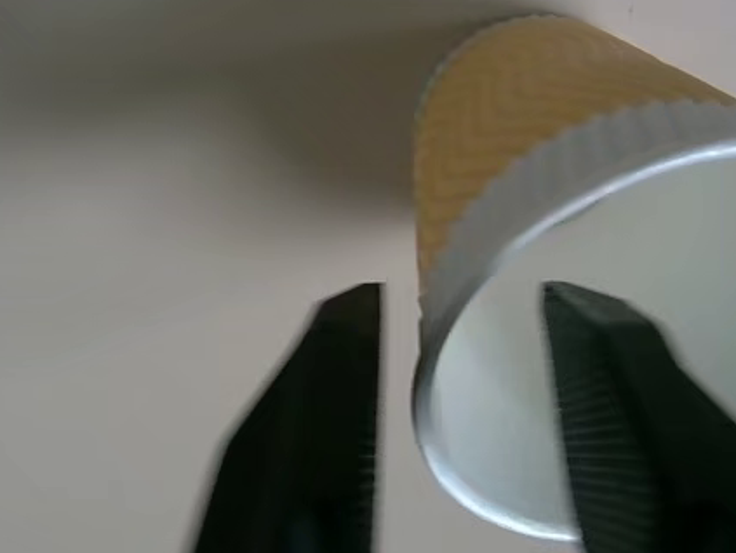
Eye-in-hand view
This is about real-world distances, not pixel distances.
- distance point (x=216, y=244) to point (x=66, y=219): 4.0 cm.
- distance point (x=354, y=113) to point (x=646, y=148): 10.6 cm.
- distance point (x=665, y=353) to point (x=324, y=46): 11.9 cm.
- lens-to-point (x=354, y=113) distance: 17.6 cm.
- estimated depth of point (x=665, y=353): 7.7 cm.
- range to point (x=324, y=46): 16.7 cm.
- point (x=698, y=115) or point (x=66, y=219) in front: Point (x=698, y=115).
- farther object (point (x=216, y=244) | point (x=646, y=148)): Point (x=216, y=244).
